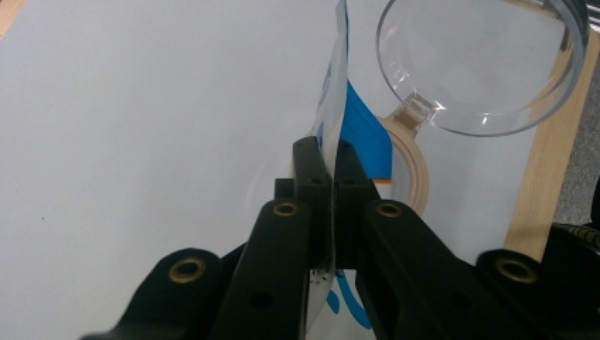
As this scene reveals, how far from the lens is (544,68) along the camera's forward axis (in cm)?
28.8

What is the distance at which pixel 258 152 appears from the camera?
274 mm

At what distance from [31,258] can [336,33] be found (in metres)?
0.336

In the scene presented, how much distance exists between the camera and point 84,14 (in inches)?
11.92

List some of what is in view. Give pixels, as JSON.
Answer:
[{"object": "clear round container", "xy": [481, 64]}, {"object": "wooden ring", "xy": [418, 173]}]

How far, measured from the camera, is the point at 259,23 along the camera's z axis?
29.9 cm

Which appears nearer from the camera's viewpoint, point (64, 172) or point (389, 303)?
point (389, 303)

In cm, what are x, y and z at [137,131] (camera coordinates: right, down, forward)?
(-14.8, -3.6, 27.9)

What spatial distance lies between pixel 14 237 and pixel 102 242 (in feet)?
0.252

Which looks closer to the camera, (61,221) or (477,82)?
(61,221)

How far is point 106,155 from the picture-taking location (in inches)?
10.83

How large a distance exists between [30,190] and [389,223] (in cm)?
32.6

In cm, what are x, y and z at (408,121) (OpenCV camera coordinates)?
(6.2, -2.8, 17.6)

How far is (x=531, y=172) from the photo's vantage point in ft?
0.907

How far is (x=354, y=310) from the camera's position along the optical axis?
246mm

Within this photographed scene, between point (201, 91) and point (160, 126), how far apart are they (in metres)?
0.049

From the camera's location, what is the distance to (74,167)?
27.3 centimetres

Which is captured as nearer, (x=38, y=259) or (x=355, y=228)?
(x=355, y=228)
